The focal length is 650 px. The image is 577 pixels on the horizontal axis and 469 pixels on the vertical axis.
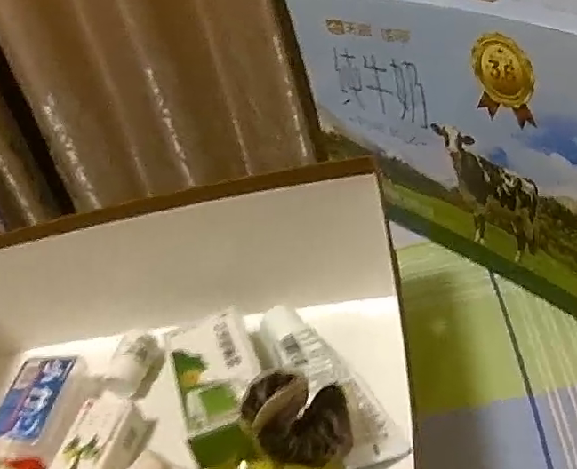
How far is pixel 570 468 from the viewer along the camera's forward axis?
1.124 feet

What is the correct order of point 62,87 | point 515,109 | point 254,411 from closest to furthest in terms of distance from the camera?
point 254,411 → point 515,109 → point 62,87

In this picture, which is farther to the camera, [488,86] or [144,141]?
[144,141]

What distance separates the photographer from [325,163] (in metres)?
0.43

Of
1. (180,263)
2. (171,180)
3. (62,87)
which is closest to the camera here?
(180,263)

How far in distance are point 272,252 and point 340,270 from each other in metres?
0.05

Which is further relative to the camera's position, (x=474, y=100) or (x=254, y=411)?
(x=474, y=100)

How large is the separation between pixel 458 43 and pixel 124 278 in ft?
0.95

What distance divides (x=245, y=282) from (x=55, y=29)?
114.9 cm

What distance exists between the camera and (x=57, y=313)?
0.51m

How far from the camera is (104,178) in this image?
1.58 meters

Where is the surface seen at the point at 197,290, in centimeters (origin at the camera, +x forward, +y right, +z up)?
(48.9, -6.7, -4.1)

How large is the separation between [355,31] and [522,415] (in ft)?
0.94

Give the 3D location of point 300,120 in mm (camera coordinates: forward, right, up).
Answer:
(1470, 32, 255)

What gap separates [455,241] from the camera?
51.1 centimetres

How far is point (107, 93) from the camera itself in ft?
4.92

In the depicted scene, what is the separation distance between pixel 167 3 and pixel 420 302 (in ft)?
3.72

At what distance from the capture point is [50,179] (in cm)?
161.3

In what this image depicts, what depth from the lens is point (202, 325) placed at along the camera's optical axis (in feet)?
1.50

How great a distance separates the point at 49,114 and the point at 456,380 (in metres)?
1.29

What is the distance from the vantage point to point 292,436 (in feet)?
1.10

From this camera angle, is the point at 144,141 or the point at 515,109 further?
the point at 144,141

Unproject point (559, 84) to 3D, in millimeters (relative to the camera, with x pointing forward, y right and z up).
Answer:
(354, 155, 92)
